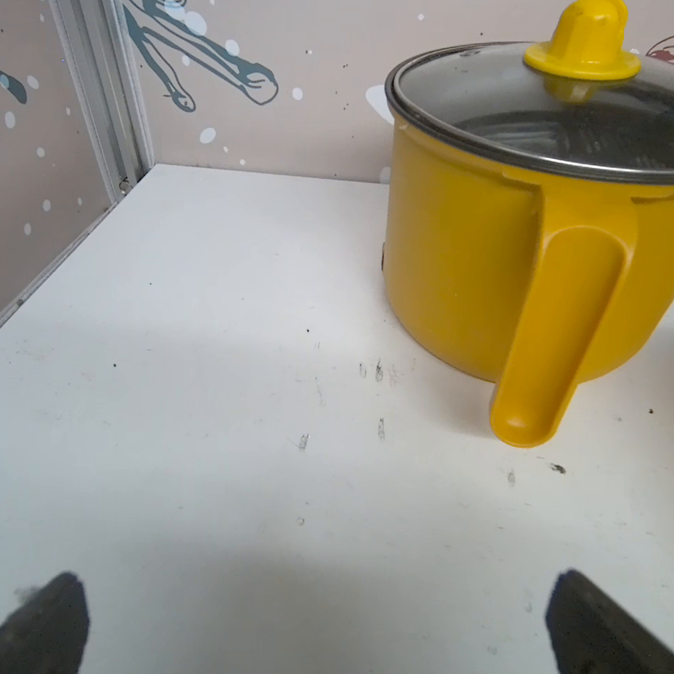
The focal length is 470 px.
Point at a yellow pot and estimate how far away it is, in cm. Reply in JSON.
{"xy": [541, 254], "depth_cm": 15.5}
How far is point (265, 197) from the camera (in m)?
0.404
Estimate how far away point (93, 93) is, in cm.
43.0
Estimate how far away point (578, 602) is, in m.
0.085
